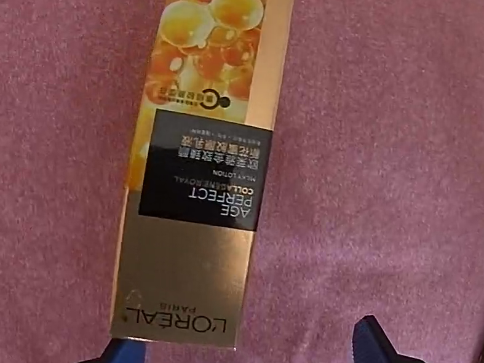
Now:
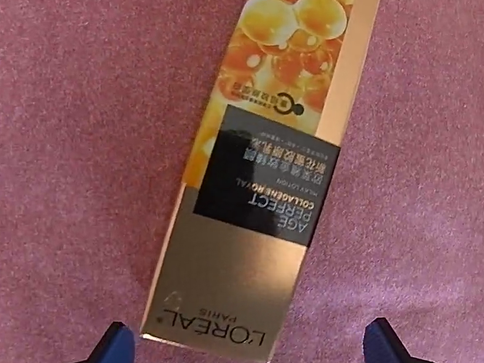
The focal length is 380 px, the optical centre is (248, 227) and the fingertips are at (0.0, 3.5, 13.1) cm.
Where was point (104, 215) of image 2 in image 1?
[63, 162]
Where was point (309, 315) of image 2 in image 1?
[261, 269]
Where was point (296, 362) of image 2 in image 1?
[248, 319]
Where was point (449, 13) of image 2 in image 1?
out of view
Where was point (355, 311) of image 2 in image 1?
[311, 269]
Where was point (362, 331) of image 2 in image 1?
[319, 292]
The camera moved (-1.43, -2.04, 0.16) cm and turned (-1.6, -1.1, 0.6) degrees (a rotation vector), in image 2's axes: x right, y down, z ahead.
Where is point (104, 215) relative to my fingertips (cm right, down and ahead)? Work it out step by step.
Match in image 1: (63, 162)
Lens distortion: too large to triangulate
Depth by eye ≈ 11.1 cm
Right of the camera ≈ -4.4 cm
Down from the camera ≈ -0.4 cm
From the fingertips = (right, down, depth) − fingertips = (-4.4, -0.4, 11.1) − (0.0, 3.5, 13.1) = (-4.4, -3.9, -2.0) cm
Between the fingers? no
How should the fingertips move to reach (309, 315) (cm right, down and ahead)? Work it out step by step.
Match in image 1: (261, 269)
Lens distortion: small
Corrected for the turn = (261, 269) rotated by (1.6, 1.1, -0.6) degrees = (269, 258)
Disparity in y = 258 − 315 = -57 px
Pixels from centre = 258 − 227 = 31 px
Depth = (focal length × move down − pixels from centre × move ahead) ÷ disparity = (380 × (-2.04) − 31 × 0.16) ÷ (-57) = (-775.2 − 4.96) ÷ (-57) = -780.16 ÷ (-57) = 13.7 cm
Right of the camera ≈ 2.3 cm
Down from the camera ≈ 3.3 cm
From the fingertips = (right, down, depth) − fingertips = (2.3, 3.3, 13.7) − (0.0, 3.5, 13.1) = (2.3, -0.2, 0.6) cm
Between the fingers? maybe
